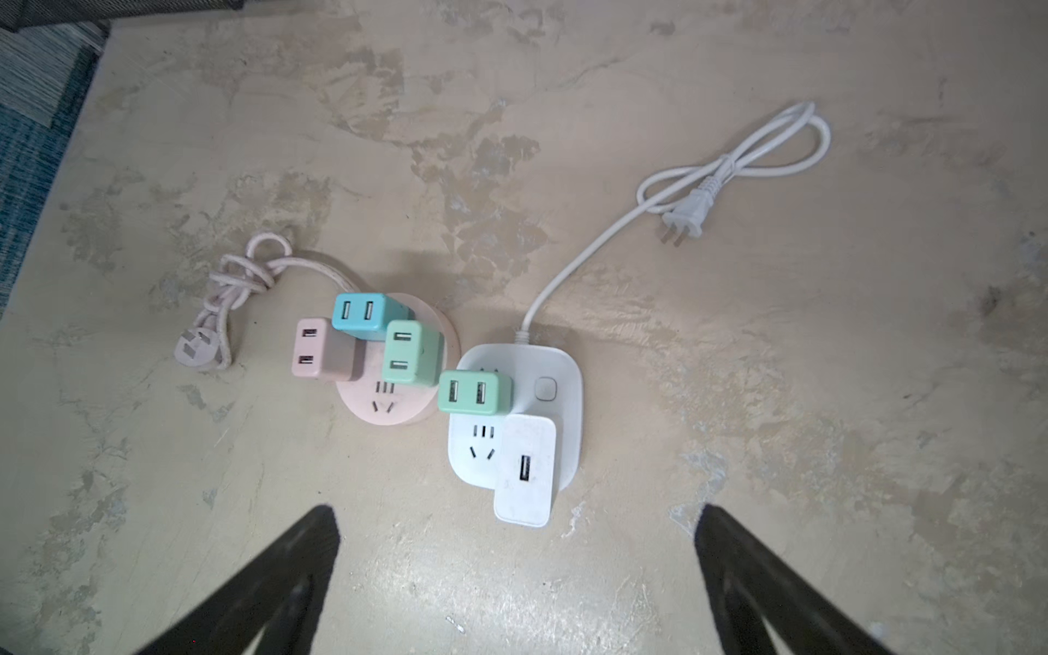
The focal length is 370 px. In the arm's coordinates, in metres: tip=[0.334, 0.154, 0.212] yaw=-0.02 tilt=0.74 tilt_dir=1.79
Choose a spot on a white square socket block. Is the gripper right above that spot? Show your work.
White square socket block: pixel (536, 364)
Spot straight below the gripper: (566, 463)
Gap right in the image ≈ -0.019 m
Gap up in the image ≈ 0.064 m
Image right, in the arm's axes = (cos(yaw), sin(yaw)) = (cos(-0.02), sin(-0.02)) = (1.000, -0.020)
Image up, in the arm's axes = (-sin(yaw), cos(yaw)) = (0.020, 1.000)
Move = gap right * image right + gap up * image up = -0.019 * (1.000, -0.020) + 0.064 * (0.020, 1.000) = (-0.018, 0.064) m
Goal = tip + move = (0.334, 0.154) + (-0.018, 0.064) = (0.316, 0.218) m
Distance to move = sqrt((-0.018)^2 + 0.064^2) = 0.066 m
Lined up (within 0.02 m)? 0.066 >= 0.02, so no
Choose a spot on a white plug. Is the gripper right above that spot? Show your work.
White plug: pixel (198, 353)
Spot straight below the gripper: (566, 463)
Gap right in the image ≈ -0.335 m
Gap up in the image ≈ 0.086 m
Image right, in the arm's axes = (cos(yaw), sin(yaw)) = (cos(-0.02), sin(-0.02)) = (1.000, -0.020)
Image up, in the arm's axes = (-sin(yaw), cos(yaw)) = (0.020, 1.000)
Move = gap right * image right + gap up * image up = -0.335 * (1.000, -0.020) + 0.086 * (0.020, 1.000) = (-0.333, 0.093) m
Goal = tip + move = (0.334, 0.154) + (-0.333, 0.093) = (0.001, 0.247) m
Distance to move = sqrt((-0.333)^2 + 0.093^2) = 0.346 m
Lined up (within 0.02 m)? 0.346 >= 0.02, so no
